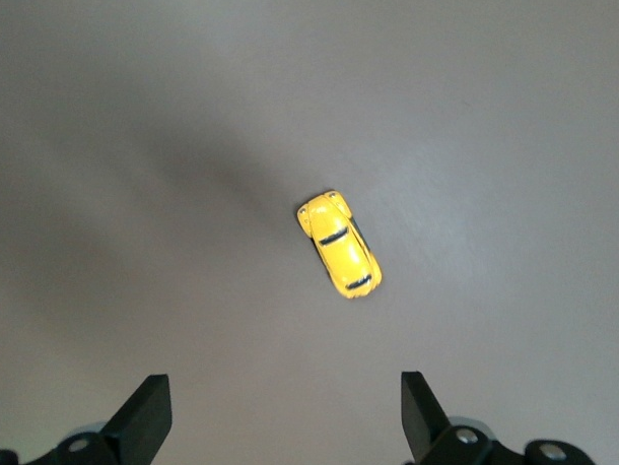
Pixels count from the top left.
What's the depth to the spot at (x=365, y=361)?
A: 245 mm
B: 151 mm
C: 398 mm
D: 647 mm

C

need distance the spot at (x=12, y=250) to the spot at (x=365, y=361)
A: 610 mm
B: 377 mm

B

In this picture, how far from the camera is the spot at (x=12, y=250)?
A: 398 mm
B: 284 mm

A

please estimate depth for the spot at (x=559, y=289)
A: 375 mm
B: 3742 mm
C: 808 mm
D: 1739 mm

A

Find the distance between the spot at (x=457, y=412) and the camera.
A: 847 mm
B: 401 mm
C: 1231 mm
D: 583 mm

B

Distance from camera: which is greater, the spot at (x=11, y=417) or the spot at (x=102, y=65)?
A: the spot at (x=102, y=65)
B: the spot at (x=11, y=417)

B

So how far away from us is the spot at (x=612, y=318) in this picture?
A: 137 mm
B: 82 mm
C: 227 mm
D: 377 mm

D

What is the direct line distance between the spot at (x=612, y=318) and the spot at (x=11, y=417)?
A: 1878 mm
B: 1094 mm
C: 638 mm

C

